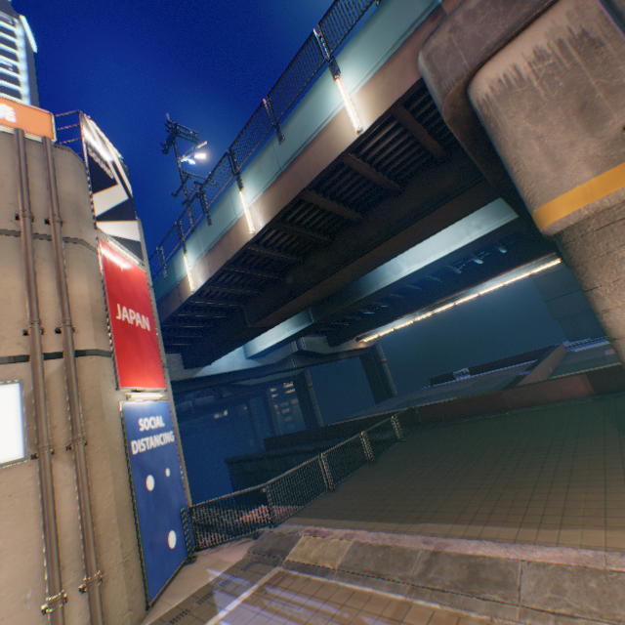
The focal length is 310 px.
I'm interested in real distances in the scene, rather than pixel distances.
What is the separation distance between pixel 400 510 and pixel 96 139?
14.4 m

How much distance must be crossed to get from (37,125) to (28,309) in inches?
213

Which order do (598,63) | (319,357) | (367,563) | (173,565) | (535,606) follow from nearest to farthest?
1. (535,606)
2. (598,63)
3. (367,563)
4. (173,565)
5. (319,357)

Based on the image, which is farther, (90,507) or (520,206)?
(520,206)

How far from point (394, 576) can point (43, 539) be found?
6.34 meters

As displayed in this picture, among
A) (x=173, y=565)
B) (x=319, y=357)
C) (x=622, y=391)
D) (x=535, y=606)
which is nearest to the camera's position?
(x=535, y=606)

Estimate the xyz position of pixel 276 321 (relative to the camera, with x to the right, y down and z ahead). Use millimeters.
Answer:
(-2078, 541, 18219)

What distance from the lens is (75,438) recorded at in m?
6.30

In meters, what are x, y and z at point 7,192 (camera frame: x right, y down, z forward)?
(-7.25, -2.84, 7.42)

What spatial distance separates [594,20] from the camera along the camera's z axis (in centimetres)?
462

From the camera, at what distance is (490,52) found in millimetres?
5465

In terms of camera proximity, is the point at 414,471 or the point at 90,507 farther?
the point at 414,471

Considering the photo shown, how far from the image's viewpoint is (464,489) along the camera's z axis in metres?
7.43

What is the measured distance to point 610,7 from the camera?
3271mm

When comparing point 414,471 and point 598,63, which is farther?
point 414,471

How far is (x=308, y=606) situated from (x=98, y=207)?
11.0 meters

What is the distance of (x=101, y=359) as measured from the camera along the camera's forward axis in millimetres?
7504

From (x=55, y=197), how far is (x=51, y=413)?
17.0ft

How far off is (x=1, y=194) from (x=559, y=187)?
1147 cm

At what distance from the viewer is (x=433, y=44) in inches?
242

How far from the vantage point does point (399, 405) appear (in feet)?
90.2

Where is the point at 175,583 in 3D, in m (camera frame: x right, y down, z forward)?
(-3.35, 6.62, 7.63)

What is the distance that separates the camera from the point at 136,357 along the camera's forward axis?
8.98 meters
